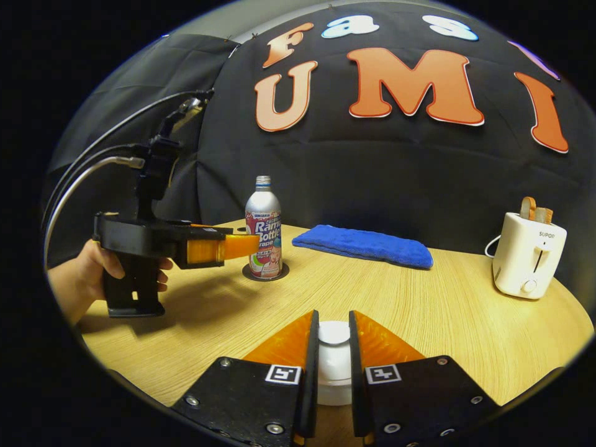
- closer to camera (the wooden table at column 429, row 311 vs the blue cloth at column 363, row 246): the wooden table
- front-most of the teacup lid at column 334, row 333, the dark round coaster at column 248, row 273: the teacup lid
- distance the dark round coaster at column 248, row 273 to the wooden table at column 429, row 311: 33 cm
